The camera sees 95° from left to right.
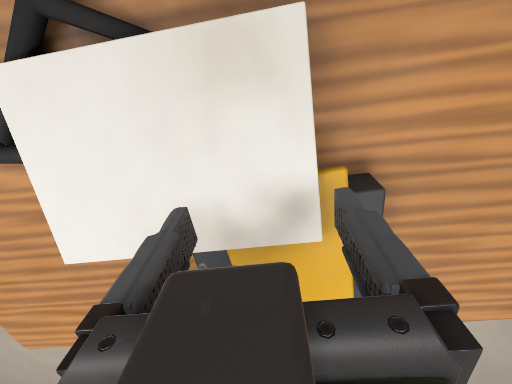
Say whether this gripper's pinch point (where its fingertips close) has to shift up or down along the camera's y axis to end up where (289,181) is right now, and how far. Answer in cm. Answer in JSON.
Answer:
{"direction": "up", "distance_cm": 2.5}

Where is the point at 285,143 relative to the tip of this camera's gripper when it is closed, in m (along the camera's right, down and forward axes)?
(0.022, -0.058, 0.047)

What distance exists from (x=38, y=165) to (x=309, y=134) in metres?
0.259

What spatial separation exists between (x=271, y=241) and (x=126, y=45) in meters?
0.211

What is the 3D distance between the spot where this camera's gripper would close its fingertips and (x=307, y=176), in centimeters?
7.4

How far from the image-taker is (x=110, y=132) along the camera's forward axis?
21.3 cm

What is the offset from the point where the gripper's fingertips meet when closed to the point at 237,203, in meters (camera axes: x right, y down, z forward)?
(-0.021, -0.005, 0.066)

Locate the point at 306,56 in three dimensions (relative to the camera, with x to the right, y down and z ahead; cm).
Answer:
(4.0, -10.6, 18.4)

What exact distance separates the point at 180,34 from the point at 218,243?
0.607 feet

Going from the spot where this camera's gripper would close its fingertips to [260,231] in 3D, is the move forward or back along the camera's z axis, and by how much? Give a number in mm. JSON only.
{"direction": "forward", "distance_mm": 72}

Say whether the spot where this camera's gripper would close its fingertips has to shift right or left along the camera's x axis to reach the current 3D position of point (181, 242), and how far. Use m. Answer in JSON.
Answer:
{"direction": "left", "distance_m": 0.048}

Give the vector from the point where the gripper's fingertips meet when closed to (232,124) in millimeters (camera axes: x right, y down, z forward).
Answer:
(-24, -74, 46)

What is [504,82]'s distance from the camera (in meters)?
0.226

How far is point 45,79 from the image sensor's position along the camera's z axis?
20.5 cm

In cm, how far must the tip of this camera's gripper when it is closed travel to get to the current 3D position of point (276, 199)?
6.4

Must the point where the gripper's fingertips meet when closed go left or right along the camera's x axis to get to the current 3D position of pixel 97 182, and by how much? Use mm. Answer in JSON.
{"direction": "left", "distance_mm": 157}

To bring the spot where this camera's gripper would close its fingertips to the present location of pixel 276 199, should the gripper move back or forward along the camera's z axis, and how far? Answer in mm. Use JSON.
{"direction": "forward", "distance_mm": 62}

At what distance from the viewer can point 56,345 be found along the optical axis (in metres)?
0.466

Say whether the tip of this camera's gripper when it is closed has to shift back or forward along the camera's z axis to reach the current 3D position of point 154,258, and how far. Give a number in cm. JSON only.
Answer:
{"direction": "back", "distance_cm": 4.5}

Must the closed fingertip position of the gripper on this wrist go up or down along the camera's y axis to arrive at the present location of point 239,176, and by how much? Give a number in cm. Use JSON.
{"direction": "up", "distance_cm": 3.0}
